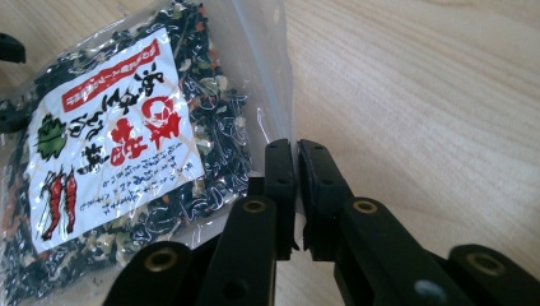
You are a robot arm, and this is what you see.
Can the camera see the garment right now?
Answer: no
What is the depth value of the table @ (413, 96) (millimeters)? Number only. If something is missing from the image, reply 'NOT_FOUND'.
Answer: 141
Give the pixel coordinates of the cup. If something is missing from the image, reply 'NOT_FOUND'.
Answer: NOT_FOUND
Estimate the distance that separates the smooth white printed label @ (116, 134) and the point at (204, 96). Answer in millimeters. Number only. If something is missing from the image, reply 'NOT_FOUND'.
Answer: 56
